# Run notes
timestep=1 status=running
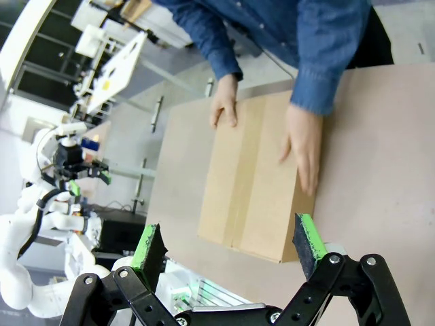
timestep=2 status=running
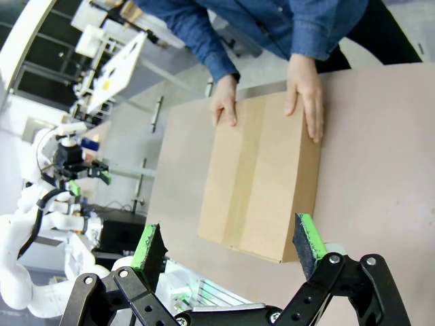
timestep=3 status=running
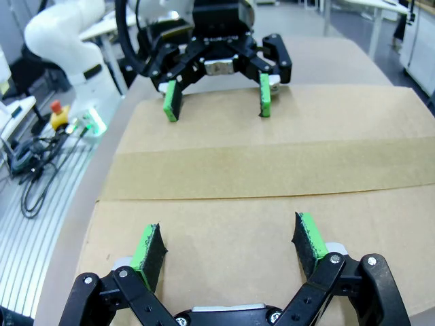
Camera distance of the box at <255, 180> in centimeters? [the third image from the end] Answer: ~52 cm.
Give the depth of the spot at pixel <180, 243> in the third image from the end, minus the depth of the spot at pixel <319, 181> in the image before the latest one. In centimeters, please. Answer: 30 cm.
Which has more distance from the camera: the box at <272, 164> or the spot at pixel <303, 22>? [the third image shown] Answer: The spot at pixel <303, 22>.
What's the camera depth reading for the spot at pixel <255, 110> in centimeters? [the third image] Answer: ~24 cm.
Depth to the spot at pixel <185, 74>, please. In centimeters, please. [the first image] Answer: ~281 cm.
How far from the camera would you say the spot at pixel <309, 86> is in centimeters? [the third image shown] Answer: ~26 cm.
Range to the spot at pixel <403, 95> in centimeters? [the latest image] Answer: ~23 cm.
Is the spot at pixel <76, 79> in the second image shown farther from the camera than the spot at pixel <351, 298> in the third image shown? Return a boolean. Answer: True
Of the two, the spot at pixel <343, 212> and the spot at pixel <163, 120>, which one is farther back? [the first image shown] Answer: The spot at pixel <163, 120>.
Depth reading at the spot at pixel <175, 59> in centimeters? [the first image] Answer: ~311 cm.
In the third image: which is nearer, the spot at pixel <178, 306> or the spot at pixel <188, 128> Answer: The spot at pixel <178, 306>.
